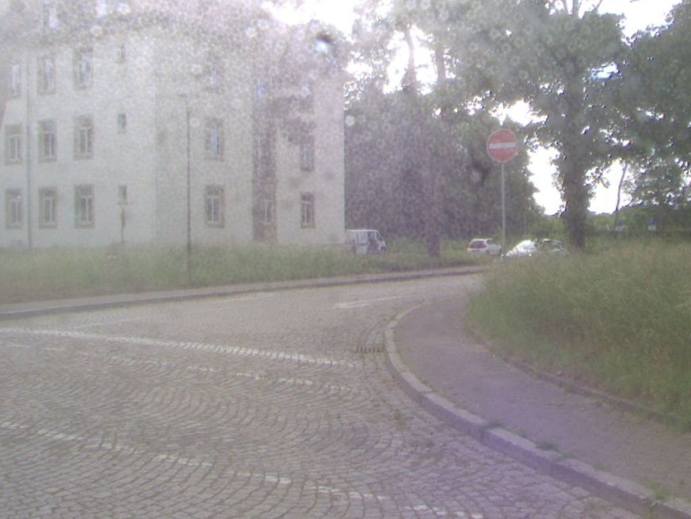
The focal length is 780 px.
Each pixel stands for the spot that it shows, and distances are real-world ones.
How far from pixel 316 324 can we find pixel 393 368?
17.0 ft

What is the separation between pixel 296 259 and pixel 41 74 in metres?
23.5

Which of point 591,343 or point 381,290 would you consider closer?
point 591,343

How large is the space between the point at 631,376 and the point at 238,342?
6600 millimetres

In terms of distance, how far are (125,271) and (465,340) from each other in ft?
44.1

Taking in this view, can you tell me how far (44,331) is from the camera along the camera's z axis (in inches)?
533

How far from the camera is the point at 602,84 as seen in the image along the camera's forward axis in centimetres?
1754

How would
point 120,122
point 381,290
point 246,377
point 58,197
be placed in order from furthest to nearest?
1. point 58,197
2. point 120,122
3. point 381,290
4. point 246,377

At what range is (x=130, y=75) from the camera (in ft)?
133

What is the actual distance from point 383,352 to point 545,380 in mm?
3668

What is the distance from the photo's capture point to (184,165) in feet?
135

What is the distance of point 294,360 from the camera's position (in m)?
10.3

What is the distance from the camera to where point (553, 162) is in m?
19.0

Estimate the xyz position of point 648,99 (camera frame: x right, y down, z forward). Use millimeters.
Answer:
(6707, -3395, 16685)

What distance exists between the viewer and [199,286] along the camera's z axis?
923 inches

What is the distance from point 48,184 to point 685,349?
42.5 m

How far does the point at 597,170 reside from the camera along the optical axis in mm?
16930

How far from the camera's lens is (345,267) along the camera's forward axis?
101 ft

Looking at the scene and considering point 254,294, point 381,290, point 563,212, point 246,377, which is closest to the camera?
point 246,377

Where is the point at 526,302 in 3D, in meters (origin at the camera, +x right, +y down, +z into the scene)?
(2.35, 0.53, 9.97)

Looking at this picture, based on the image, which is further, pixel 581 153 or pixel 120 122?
pixel 120 122

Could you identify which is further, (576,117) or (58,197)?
(58,197)

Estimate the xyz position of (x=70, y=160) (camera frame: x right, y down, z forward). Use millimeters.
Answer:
(-14652, -5126, 43332)
